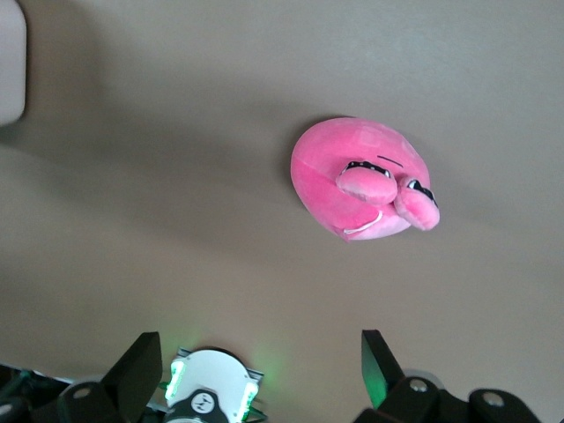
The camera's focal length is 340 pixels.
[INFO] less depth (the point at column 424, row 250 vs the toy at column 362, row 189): the toy at column 362, row 189
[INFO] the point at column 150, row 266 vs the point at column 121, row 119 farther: the point at column 150, row 266
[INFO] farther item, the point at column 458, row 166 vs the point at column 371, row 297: the point at column 371, row 297
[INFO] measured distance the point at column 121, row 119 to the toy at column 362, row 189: 41.0 cm
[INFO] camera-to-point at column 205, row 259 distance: 61.6 cm
